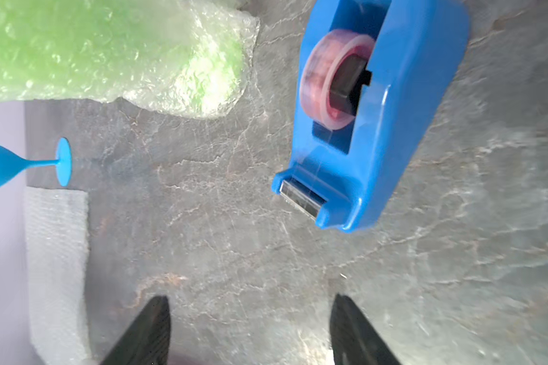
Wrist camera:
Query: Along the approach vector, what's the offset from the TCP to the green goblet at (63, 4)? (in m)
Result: 0.093 metres
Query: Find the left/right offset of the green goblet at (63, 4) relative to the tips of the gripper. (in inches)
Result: left: 3.4 inches
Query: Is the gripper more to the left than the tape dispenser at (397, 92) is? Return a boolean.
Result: true
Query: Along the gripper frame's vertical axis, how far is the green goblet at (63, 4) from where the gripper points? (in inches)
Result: up: 2.8 inches
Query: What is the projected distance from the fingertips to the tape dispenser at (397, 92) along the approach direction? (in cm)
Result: 6.0 centimetres
